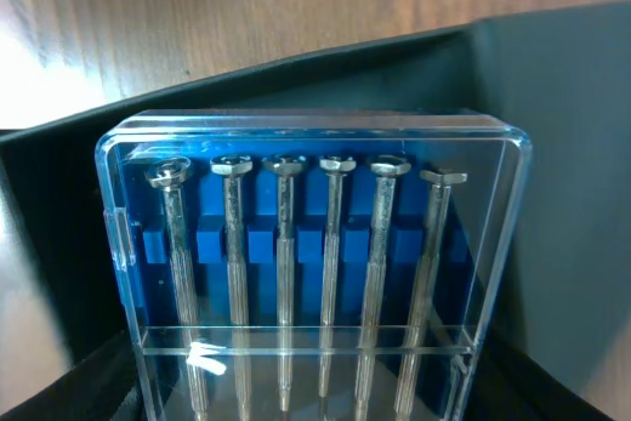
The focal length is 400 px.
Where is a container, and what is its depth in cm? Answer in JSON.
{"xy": [251, 360], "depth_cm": 8.3}
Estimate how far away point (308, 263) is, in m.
0.075
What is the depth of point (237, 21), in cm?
20.8
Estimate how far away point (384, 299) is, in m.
0.077
